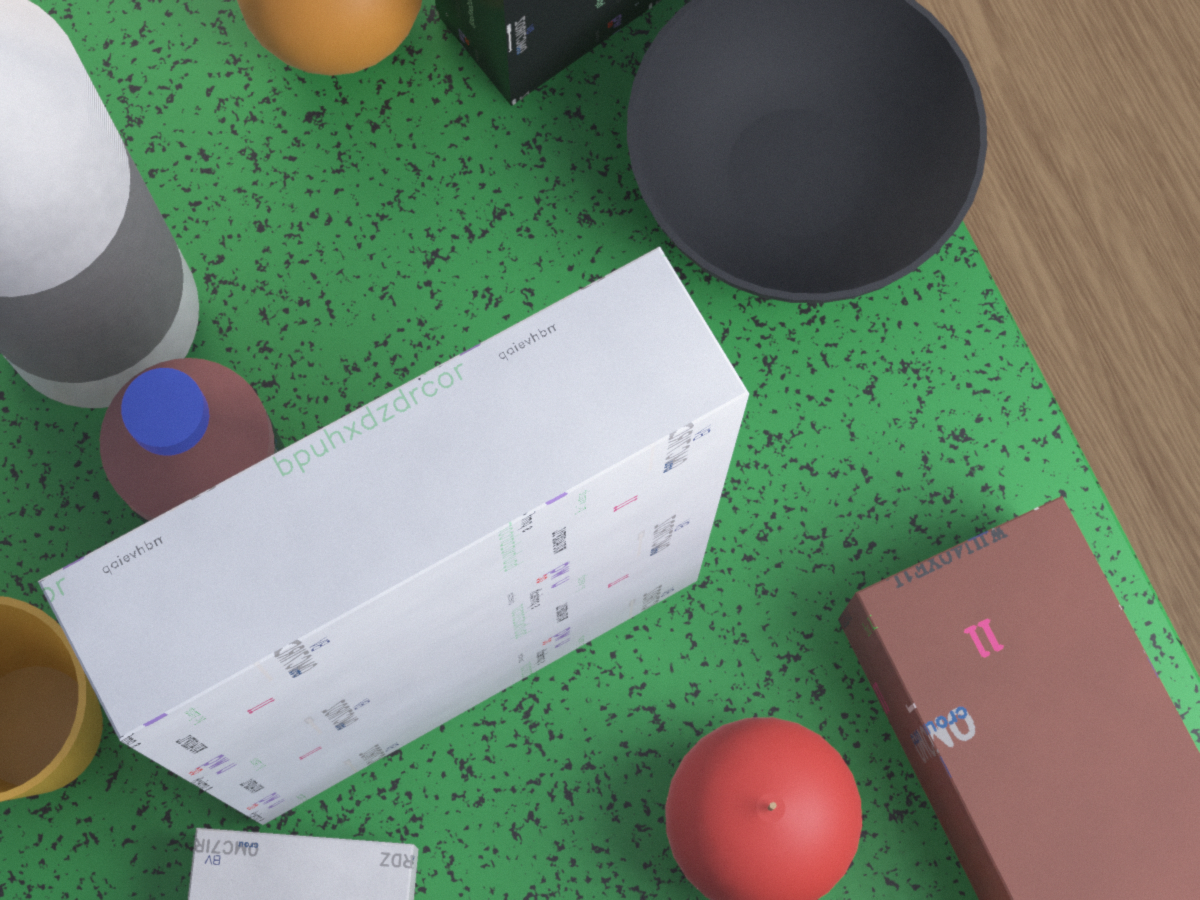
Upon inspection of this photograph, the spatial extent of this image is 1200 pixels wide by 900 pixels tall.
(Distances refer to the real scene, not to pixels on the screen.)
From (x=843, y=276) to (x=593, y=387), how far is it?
0.327 meters

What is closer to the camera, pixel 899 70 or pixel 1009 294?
pixel 899 70

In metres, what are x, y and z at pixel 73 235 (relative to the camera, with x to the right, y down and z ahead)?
(-0.188, -0.077, 0.788)

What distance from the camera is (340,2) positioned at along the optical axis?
0.938 m

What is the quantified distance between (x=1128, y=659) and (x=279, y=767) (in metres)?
0.336

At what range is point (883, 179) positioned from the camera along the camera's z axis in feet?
3.242

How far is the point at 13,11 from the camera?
2.417 feet

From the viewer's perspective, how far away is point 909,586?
0.883 metres

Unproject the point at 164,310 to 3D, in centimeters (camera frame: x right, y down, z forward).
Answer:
(-18.1, -5.8, 91.4)

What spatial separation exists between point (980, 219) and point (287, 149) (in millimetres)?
886

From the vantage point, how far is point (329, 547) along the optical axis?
0.646 m

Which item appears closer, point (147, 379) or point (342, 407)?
point (147, 379)

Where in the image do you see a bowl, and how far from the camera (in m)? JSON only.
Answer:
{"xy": [807, 142], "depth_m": 0.994}

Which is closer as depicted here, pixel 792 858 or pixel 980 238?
pixel 792 858

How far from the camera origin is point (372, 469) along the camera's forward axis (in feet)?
2.139

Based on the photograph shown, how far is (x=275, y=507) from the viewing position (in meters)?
0.649

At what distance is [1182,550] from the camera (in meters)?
1.695

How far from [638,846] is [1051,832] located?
17.2 cm
